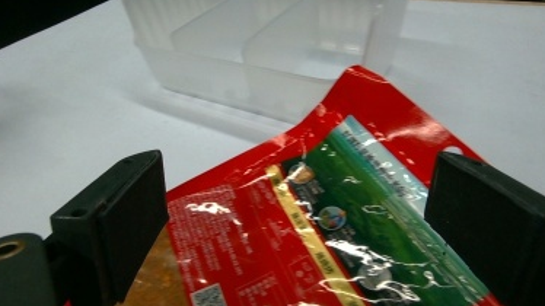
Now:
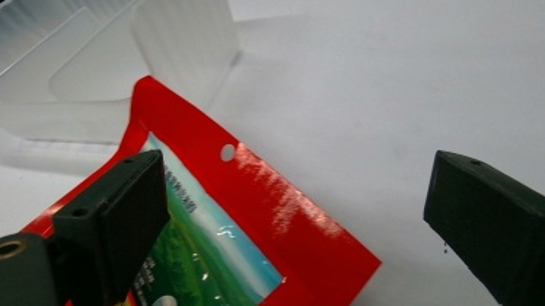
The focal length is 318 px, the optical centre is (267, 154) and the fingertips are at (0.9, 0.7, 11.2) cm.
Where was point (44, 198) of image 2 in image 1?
[196, 146]
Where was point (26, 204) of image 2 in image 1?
[179, 147]
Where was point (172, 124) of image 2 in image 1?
[382, 114]
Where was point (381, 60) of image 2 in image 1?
out of view
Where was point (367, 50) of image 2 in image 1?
[530, 95]
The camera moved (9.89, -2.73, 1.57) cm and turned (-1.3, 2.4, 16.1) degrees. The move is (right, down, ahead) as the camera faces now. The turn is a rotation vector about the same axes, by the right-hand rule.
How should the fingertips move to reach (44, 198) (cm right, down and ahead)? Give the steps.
Same point in image 1: (196, 146)
Lens distortion: small
Corrected for the turn = (196, 146) rotated by (1.3, -2.4, -16.1) degrees = (182, 161)
Disparity in x = 182 - 44 = 138 px
Pixels from centre = 182 - 267 = -85 px
Depth = (focal length × move right - pixels from centre × move ahead) / disparity = (318 × 9.89 - (-85) × 1.57) / 138 = (3145.02 - (-133.45)) / 138 = 3278.47 / 138 = 23.8 cm
Right of the camera ≈ -16.9 cm
Down from the camera ≈ 3.4 cm
Offset = (right, down, depth) - fingertips = (-16.9, 3.4, 23.8) - (0.9, 0.7, 11.2) = (-17.8, 2.7, 12.6) cm
Would the fingertips close on that exact spot? no
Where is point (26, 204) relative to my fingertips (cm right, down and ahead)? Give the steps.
Same point in image 1: (179, 147)
Lens distortion: small
Corrected for the turn = (179, 147) rotated by (1.3, -2.4, -16.1) degrees = (165, 167)
Disparity in x = 165 - 26 = 139 px
Pixels from centre = 165 - 267 = -102 px
Depth = (focal length × move right - pixels from centre × move ahead) / disparity = (318 × 9.89 - (-102) × 1.57) / 139 = (3145.02 - (-160.14)) / 139 = 3305.16 / 139 = 23.8 cm
Right of the camera ≈ -18.2 cm
Down from the camera ≈ 3.8 cm
Offset = (right, down, depth) - fingertips = (-18.2, 3.8, 23.8) - (0.9, 0.7, 11.2) = (-19.1, 3.1, 12.6) cm
Would the fingertips close on that exact spot? no
